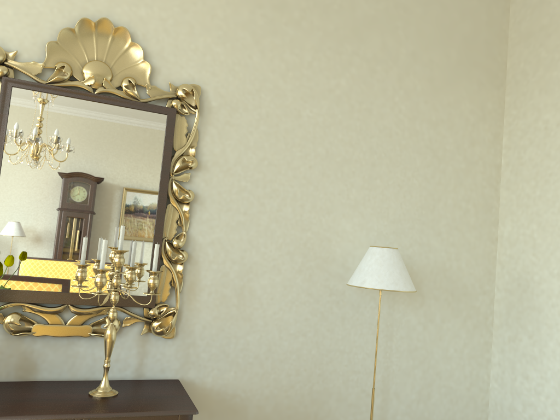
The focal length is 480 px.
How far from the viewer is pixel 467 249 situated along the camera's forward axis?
10.9 feet

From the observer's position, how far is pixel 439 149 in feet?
10.7

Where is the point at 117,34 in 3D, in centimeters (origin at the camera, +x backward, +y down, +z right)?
(-251, -91, -84)

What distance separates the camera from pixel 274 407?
276cm

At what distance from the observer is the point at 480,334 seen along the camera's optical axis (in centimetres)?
333

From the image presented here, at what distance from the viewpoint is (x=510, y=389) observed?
3.18 metres

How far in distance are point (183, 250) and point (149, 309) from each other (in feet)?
1.13

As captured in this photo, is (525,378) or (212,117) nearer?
(212,117)

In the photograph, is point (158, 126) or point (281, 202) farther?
point (281, 202)

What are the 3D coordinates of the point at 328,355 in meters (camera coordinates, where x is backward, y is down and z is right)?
(-2.90, 0.87, 0.29)

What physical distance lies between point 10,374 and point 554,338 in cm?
299

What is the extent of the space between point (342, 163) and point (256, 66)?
0.78 metres

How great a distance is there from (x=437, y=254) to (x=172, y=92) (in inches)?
77.5

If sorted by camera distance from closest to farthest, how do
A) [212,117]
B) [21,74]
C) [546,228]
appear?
[21,74], [212,117], [546,228]

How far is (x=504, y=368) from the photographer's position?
3.24 meters

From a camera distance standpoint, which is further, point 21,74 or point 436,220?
point 436,220

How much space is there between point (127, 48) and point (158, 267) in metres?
1.15

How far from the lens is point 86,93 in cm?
241

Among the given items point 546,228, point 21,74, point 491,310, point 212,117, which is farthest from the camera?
point 491,310

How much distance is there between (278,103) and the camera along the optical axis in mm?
2848

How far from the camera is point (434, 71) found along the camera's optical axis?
10.8 ft

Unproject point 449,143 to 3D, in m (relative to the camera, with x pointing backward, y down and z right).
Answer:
(-3.30, -0.45, 1.15)

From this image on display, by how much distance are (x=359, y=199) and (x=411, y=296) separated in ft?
2.37
